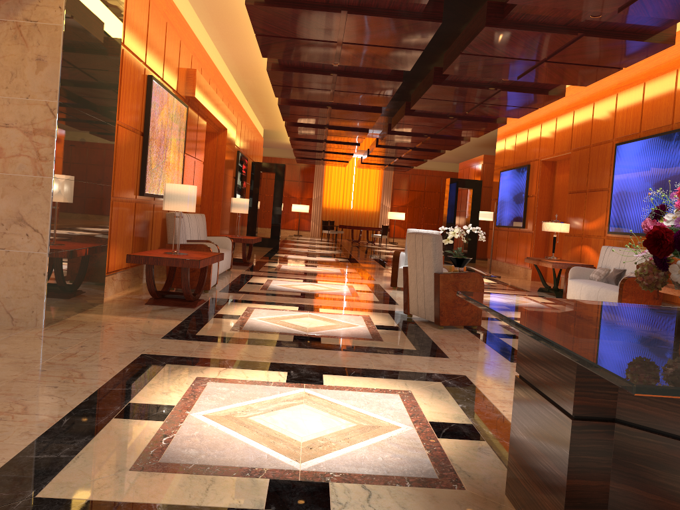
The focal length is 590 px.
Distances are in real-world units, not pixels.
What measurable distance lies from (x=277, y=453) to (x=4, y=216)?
130 inches

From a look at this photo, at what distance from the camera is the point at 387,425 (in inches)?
120

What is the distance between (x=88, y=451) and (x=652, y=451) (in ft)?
6.98

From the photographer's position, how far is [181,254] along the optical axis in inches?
244

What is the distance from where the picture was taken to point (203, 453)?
253cm

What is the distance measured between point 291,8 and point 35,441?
5.17 meters

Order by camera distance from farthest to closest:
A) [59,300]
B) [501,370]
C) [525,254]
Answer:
[525,254] > [59,300] > [501,370]

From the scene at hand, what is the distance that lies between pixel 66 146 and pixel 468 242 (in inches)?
562

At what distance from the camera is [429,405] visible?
3.45m

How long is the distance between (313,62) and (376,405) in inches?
247

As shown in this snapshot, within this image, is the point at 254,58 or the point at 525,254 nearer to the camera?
the point at 254,58

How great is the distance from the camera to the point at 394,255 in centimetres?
916

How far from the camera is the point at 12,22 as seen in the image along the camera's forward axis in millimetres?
4585

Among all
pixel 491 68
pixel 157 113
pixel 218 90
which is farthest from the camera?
pixel 218 90

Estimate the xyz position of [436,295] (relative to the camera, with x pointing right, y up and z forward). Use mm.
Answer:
(980, -646, 5968)

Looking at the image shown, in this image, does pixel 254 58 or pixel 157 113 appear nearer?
pixel 157 113

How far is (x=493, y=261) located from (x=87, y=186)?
39.8 feet

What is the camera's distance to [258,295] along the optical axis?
7.42 m

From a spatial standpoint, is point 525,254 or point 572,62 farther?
point 525,254

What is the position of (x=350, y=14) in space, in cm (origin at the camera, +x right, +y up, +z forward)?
(11, 238, 645)

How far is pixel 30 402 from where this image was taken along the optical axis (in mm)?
2990

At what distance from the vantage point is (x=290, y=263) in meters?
12.5

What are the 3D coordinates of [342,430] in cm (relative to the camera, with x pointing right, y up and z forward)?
(1, -99, 293)
